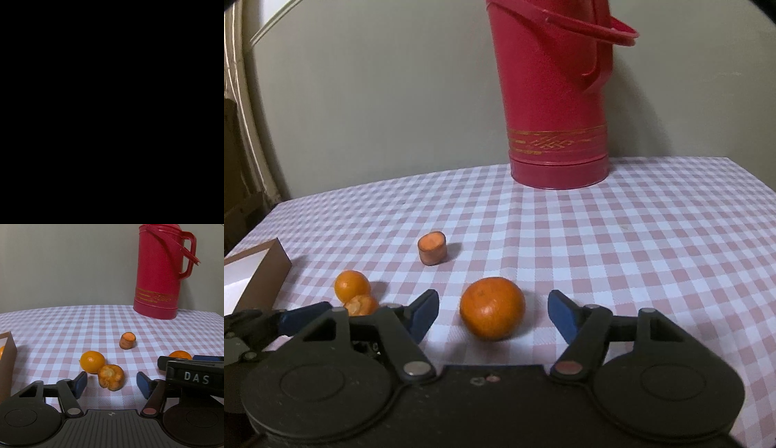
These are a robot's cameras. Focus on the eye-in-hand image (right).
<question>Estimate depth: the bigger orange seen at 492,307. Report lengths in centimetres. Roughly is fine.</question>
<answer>The depth is 14 cm.</answer>
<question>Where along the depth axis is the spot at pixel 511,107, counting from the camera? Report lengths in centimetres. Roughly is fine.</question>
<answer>Maybe 31 cm.</answer>
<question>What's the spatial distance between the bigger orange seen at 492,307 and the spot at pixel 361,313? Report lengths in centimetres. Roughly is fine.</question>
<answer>Roughly 10 cm.</answer>
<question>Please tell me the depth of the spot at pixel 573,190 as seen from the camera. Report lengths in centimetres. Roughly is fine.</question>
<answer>I'd say 32 cm.</answer>
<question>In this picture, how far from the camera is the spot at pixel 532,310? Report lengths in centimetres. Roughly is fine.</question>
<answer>About 18 cm from the camera.</answer>
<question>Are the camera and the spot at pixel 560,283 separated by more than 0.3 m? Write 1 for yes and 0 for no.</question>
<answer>0</answer>
